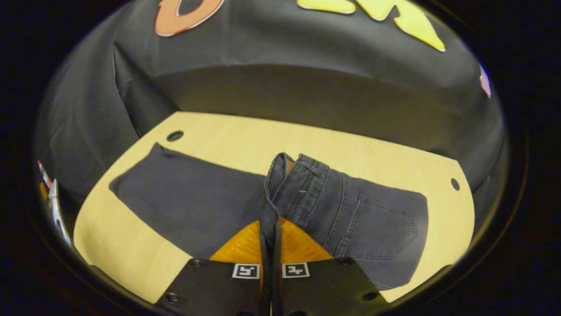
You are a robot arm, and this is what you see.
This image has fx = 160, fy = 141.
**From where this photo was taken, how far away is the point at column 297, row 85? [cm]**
29.6 centimetres or so.

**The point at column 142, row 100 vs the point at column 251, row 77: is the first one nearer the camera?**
no

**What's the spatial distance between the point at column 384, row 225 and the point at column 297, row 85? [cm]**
approx 33.0 centimetres

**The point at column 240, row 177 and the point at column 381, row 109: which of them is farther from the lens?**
The point at column 381, row 109 lies farther out.

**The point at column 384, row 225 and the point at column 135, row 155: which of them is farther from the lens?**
The point at column 135, row 155, by depth.

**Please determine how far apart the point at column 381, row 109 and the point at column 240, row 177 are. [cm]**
Roughly 34.4 centimetres.

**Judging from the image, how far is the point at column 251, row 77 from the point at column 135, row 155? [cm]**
~35.4 centimetres

